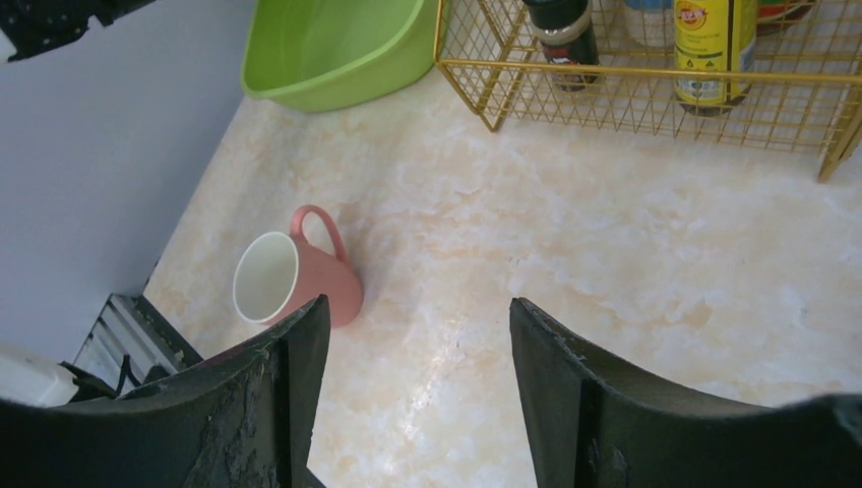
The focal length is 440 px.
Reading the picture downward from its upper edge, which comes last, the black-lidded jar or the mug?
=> The mug
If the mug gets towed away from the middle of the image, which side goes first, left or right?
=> Left
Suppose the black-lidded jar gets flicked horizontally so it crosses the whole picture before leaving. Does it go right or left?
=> Left
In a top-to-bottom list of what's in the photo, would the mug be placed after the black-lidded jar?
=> Yes
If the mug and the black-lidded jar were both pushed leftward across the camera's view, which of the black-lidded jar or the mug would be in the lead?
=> The mug
